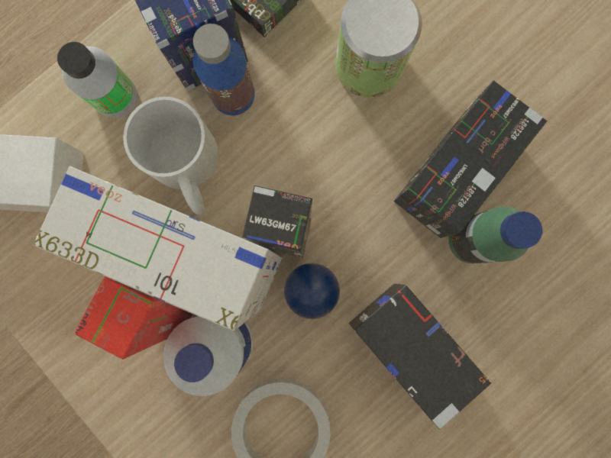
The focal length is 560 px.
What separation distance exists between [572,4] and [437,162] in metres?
0.27

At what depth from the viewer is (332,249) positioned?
0.60m

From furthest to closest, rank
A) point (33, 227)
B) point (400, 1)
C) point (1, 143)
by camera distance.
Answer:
point (33, 227) > point (1, 143) > point (400, 1)

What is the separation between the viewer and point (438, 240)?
0.60 meters

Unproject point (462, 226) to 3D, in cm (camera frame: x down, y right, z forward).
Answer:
(-0.2, 14.6, 52.3)

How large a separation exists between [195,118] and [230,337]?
228mm

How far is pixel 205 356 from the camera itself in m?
0.45

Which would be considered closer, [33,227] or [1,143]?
[1,143]

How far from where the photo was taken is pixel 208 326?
48.9 centimetres

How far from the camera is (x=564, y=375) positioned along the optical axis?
59.0 centimetres

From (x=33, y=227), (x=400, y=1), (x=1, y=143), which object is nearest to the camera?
(x=400, y=1)

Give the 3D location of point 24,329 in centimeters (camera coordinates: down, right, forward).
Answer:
(10.7, -29.8, 59.6)

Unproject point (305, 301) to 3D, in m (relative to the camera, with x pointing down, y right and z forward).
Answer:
(0.070, 0.000, 0.543)

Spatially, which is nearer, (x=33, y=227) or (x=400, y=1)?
(x=400, y=1)

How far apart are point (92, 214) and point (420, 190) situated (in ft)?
0.95

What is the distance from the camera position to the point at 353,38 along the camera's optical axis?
19.94 inches

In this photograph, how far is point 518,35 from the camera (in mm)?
620

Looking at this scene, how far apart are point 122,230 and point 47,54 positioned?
3.555 ft

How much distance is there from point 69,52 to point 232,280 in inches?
11.10

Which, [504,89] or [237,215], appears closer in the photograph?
[504,89]

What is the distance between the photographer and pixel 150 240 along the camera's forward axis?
39.0cm

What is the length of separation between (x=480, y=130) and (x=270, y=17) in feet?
0.81

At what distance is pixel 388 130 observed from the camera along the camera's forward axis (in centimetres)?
61.2
